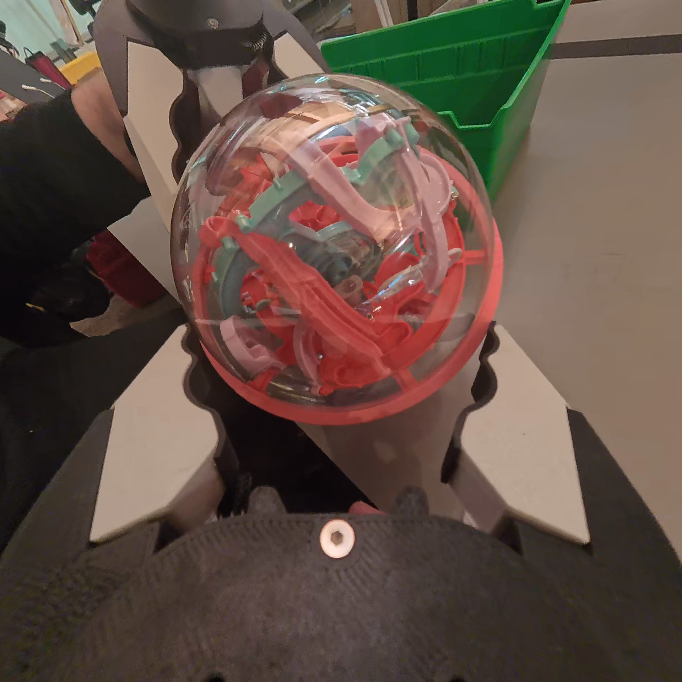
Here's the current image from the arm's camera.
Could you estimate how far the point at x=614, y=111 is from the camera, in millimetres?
300 mm
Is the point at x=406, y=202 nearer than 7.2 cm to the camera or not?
no
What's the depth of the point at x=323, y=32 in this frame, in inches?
136.4 in
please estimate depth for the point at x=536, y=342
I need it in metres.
0.199 m
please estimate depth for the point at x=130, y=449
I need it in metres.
0.068 m
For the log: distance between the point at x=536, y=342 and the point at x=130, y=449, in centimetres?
22.8 cm
